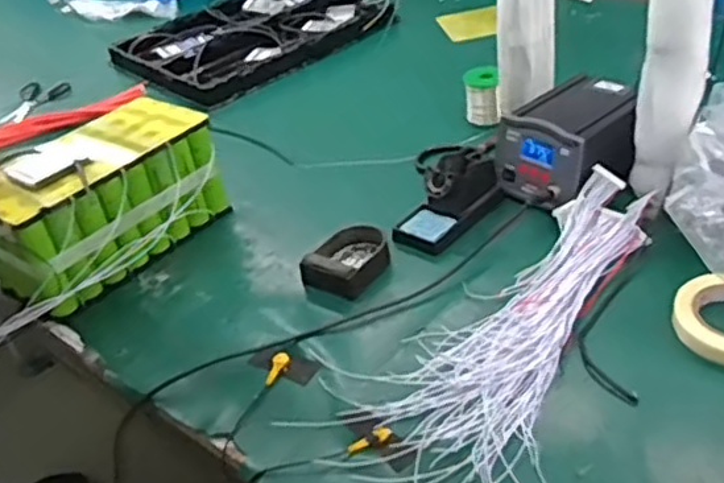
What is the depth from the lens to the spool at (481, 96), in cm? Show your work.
Edges: (480, 66), (484, 127)
Actual size parallel to the image plane ~ 9.4 cm
Size in pixels = sqrt((484 - 480)**2 + (127 - 66)**2) = 61 px
Focal length ~ 780 px
Distance from the camera = focal length * actual size / size in pixels = 780 * 9.4 / 61 = 120.2 cm
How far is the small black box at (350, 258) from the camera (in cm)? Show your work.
Edges: (299, 263), (390, 263)
Actual size parallel to the image plane ~ 10.8 cm
Size in pixels = 390 - 299 = 91 px
Distance from the camera = focal length * actual size / size in pixels = 780 * 10.8 / 91 = 92.6 cm
